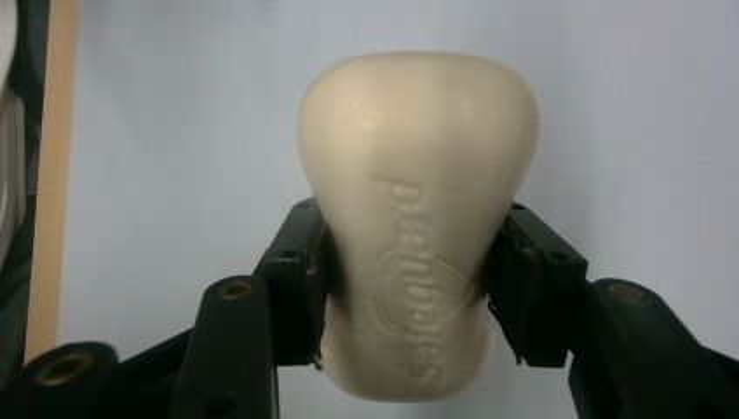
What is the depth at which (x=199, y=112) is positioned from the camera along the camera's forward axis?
0.231 meters

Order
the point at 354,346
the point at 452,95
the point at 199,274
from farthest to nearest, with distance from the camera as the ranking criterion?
the point at 199,274 > the point at 354,346 > the point at 452,95

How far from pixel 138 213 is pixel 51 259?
0.073 meters

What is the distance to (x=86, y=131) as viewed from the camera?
0.747 ft

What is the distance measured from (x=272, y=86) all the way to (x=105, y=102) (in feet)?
0.334

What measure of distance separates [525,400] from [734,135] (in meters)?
0.218

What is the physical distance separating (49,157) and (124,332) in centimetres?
12.4

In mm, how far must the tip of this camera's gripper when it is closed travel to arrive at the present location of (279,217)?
134

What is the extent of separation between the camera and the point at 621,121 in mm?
242

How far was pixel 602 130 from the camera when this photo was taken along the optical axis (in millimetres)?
242

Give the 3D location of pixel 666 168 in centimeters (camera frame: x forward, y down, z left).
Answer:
(24.2, -2.6, -19.2)

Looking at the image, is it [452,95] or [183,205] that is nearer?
[452,95]

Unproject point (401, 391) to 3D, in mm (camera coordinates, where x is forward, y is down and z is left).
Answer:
(93, 45, -8)

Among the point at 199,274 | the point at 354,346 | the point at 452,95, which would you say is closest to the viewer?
the point at 452,95

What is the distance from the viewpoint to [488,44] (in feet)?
0.789

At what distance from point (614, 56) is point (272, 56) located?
21.9cm

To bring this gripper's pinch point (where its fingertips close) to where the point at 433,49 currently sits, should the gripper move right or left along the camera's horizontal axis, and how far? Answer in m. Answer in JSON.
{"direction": "right", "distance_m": 0.032}

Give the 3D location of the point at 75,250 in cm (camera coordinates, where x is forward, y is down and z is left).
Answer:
(22.5, 2.5, 17.5)

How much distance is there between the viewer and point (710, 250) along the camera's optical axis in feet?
0.792

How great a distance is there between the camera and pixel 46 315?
24.0cm

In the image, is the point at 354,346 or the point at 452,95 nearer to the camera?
the point at 452,95

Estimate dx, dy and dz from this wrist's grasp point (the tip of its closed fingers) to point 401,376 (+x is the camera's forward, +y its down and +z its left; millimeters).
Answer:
(-23, 33, 1)

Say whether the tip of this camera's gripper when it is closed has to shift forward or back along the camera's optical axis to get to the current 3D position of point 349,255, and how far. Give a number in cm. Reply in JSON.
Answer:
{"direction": "back", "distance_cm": 4.0}

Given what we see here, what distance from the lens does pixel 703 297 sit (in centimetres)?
24.0

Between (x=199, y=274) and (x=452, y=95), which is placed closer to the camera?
(x=452, y=95)

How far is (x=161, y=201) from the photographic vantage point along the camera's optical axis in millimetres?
228

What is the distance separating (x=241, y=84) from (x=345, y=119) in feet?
0.640
